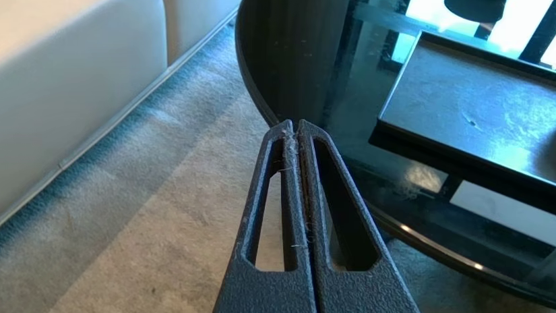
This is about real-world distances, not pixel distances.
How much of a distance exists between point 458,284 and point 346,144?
56.1cm

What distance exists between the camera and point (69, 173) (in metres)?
1.046

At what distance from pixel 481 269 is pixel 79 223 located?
81.2 centimetres

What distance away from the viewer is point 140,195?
1016 mm

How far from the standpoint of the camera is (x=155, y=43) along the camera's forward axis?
1.022 metres

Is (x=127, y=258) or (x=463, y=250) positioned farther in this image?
(x=127, y=258)

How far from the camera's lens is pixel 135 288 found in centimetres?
85.0

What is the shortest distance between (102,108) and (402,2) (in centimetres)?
63.5

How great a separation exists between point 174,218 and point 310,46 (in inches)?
20.18

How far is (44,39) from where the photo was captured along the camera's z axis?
69.7 cm

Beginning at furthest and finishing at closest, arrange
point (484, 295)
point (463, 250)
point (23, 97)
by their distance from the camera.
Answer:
point (484, 295)
point (23, 97)
point (463, 250)

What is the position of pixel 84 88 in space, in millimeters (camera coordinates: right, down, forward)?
(-376, -132, 839)

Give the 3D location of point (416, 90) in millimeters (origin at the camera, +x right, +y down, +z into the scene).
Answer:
(190, -90, 617)

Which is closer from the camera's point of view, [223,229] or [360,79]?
[360,79]

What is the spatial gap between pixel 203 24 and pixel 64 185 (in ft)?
1.806

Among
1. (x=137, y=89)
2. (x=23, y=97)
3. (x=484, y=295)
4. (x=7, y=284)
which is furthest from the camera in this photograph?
(x=137, y=89)

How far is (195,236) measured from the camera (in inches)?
37.41

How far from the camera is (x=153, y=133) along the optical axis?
1166 mm

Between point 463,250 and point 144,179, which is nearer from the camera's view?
point 463,250

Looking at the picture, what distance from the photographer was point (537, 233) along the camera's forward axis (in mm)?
473

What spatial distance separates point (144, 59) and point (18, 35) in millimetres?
349

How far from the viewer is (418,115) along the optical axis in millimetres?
583

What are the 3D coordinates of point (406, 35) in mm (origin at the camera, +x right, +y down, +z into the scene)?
(209, -197, 734)
